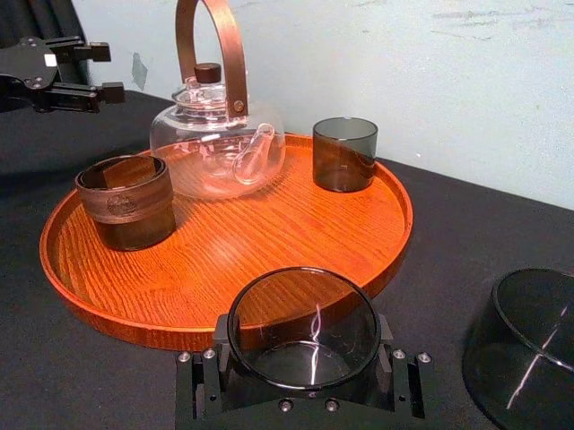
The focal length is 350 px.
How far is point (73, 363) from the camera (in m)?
0.210
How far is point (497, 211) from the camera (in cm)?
33.6
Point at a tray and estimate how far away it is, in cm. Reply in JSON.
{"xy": [268, 224], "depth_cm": 32.6}
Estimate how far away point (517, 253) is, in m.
0.282
